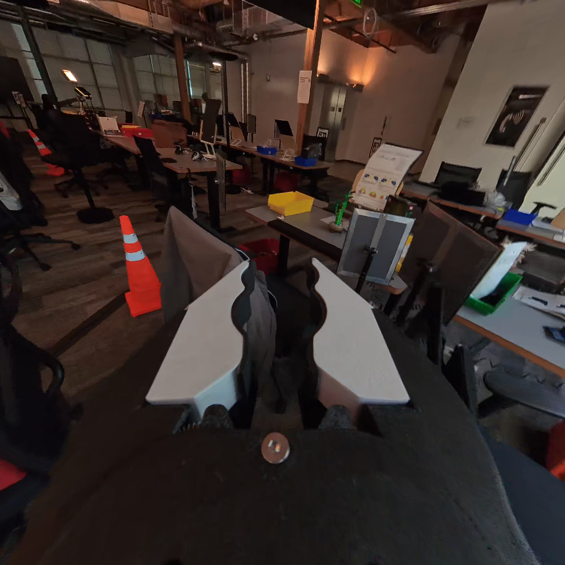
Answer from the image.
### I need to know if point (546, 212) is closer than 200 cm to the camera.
Nope.

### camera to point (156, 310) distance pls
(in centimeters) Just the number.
183.3

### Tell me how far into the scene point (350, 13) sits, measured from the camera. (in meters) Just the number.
4.971

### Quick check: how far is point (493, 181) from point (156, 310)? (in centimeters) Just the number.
571.8

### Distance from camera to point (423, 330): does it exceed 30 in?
Nope.

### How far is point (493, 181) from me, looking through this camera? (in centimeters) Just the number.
426.4

